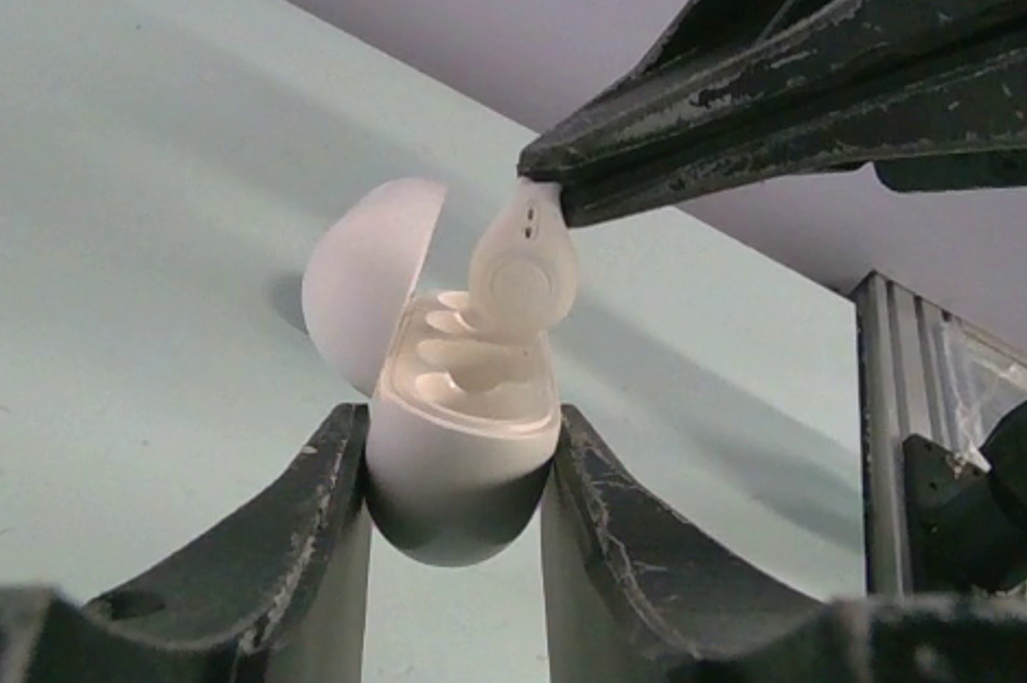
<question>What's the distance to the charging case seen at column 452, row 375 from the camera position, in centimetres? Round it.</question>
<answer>12 cm</answer>
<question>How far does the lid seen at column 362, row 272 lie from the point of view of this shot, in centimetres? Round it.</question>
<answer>12 cm</answer>
